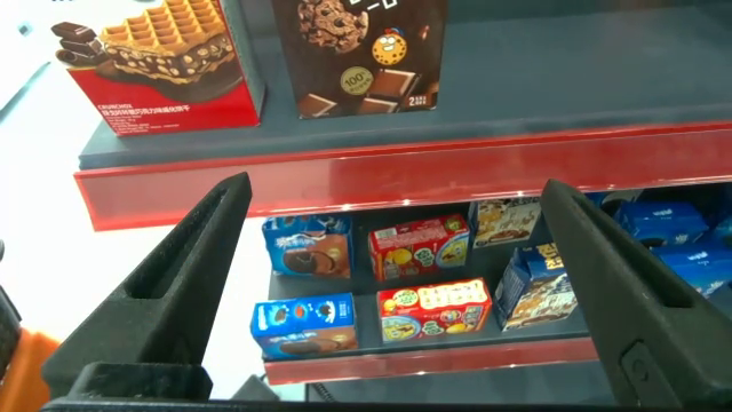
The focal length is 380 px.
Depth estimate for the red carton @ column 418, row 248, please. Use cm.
52.5 cm
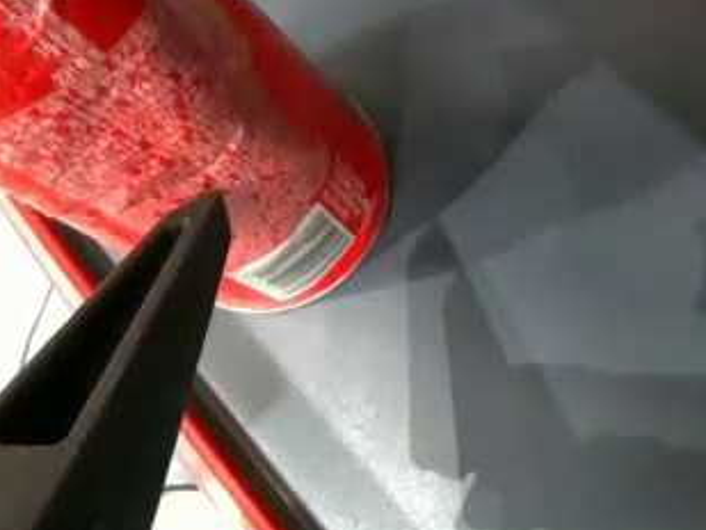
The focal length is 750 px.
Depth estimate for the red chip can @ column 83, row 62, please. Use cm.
10.4 cm
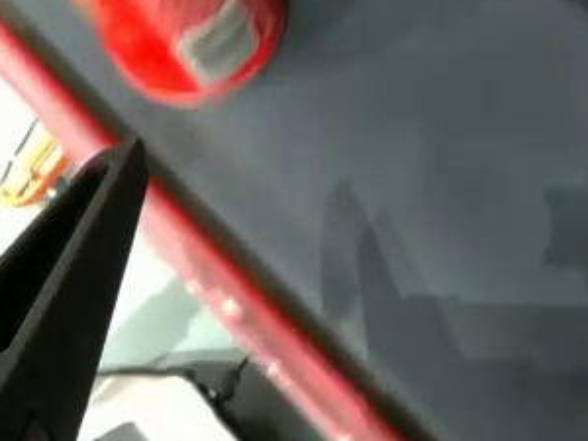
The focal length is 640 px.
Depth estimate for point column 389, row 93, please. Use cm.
23.6 cm
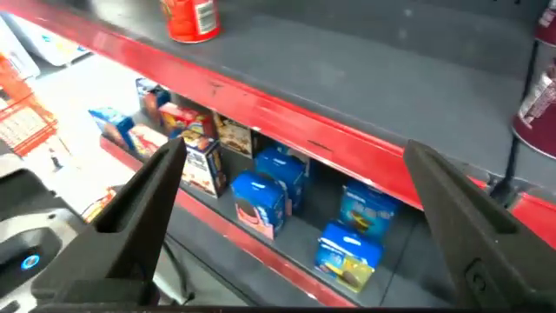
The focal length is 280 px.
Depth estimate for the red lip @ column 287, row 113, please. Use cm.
27.6 cm
